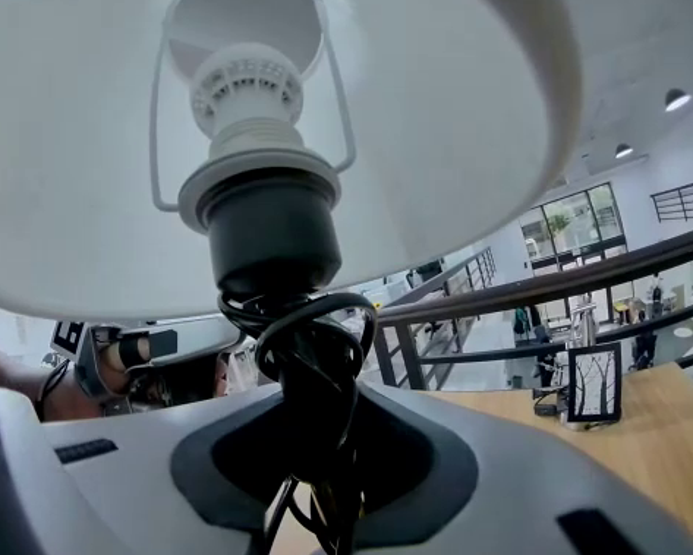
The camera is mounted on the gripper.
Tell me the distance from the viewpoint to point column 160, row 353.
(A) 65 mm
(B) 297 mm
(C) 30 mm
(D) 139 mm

(D)

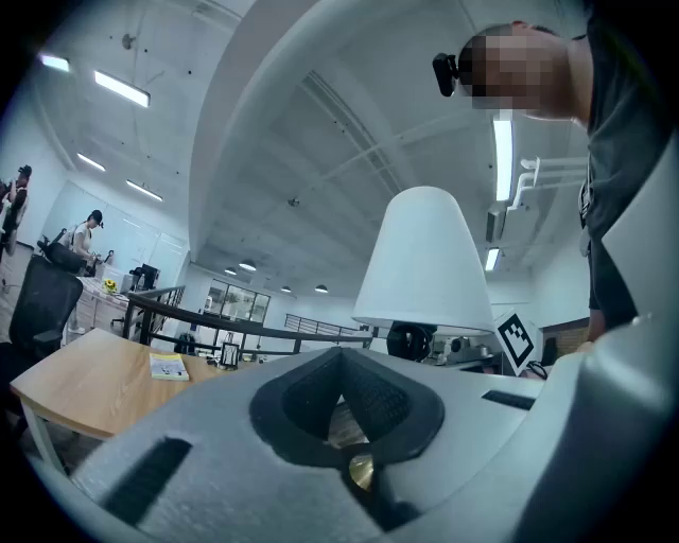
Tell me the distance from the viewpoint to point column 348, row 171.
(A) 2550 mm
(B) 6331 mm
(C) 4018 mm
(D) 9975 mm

(A)

